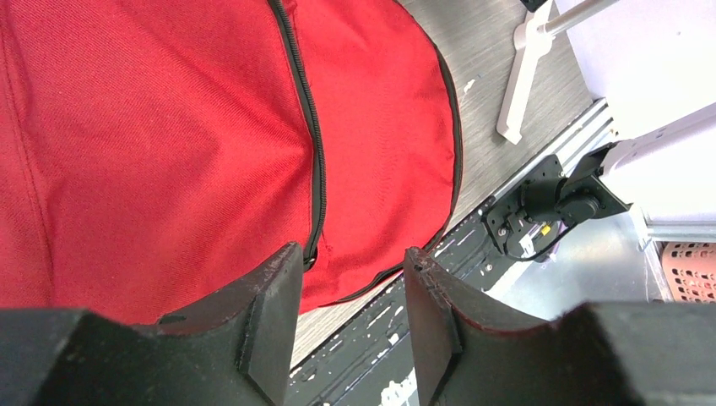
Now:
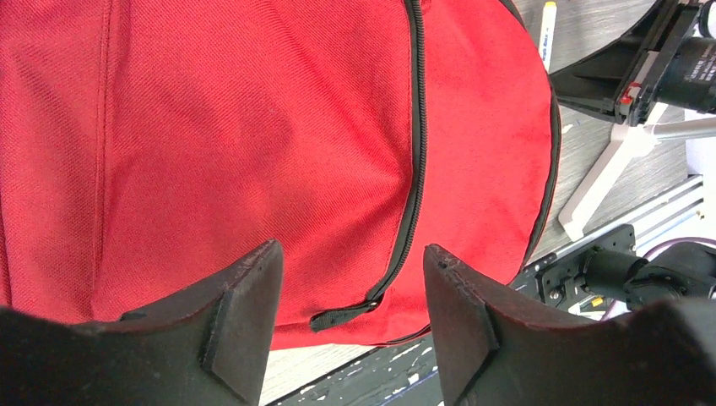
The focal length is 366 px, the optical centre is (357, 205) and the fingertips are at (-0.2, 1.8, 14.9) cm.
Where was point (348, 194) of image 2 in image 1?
[265, 171]
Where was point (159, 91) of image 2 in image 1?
[68, 123]
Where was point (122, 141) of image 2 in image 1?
[47, 172]
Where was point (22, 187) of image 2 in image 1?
out of view
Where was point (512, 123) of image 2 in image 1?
[409, 84]
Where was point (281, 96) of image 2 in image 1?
[176, 100]
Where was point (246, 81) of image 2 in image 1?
[141, 96]
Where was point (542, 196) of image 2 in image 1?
[453, 143]
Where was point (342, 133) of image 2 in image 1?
[240, 119]
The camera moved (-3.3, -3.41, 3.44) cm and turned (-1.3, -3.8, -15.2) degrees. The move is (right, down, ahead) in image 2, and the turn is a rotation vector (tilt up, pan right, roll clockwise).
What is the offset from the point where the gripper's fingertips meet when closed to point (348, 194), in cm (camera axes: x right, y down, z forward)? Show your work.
In image 1: (265, 171)
Lens distortion: small
Corrected for the turn = (265, 171) rotated by (1.3, 3.8, 15.2) degrees = (303, 144)
Disparity in y = 144 - 194 = -50 px
Pixels from centre = 144 - 205 = -61 px
Depth = (focal length * move down - pixels from centre * move ahead) / disparity = (366 * (-3.41) - (-61) * 3.44) / (-50) = (-1248.06 - (-209.84)) / (-50) = -1038.22 / (-50) = 20.8 cm
Right of the camera = (x - centre x) * depth / focal length = (348 - 357) * 20.8 / 366 = -0.5 cm
Down from the camera = (y - centre y) * depth / focal length = (194 - 205) * 20.8 / 366 = -0.6 cm
From the fingertips = (right, down, depth) - fingertips = (-0.5, -0.6, 20.8) - (-0.2, 1.8, 14.9) = (-0.3, -2.4, 5.9) cm
Between the fingers? no
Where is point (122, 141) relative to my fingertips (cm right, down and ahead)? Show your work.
In image 1: (47, 172)
Lens distortion: small
Corrected for the turn = (47, 172) rotated by (1.3, 3.8, 15.2) degrees = (104, 92)
Disparity in y = 92 - 141 = -49 px
Pixels from centre = 92 - 205 = -113 px
Depth = (focal length * move down - pixels from centre * move ahead) / disparity = (366 * (-3.41) - (-113) * 3.44) / (-49) = (-1248.06 - (-388.72)) / (-49) = -859.34 / (-49) = 17.5 cm
Right of the camera ≈ -11.4 cm
Down from the camera ≈ -3.1 cm
From the fingertips = (right, down, depth) - fingertips = (-11.4, -3.1, 17.5) - (-0.2, 1.8, 14.9) = (-11.2, -4.9, 2.6) cm
Between the fingers? no
